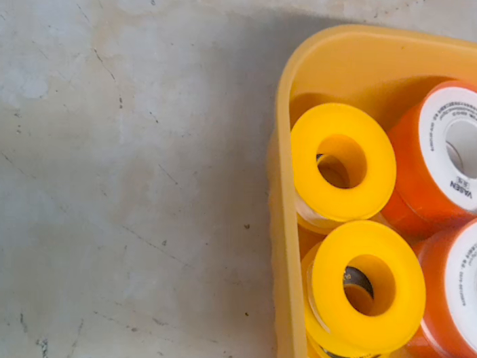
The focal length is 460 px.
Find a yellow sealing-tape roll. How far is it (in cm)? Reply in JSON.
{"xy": [342, 156], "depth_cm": 23.7}
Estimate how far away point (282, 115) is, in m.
0.198
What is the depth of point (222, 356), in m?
0.228
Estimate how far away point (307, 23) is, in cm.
30.0
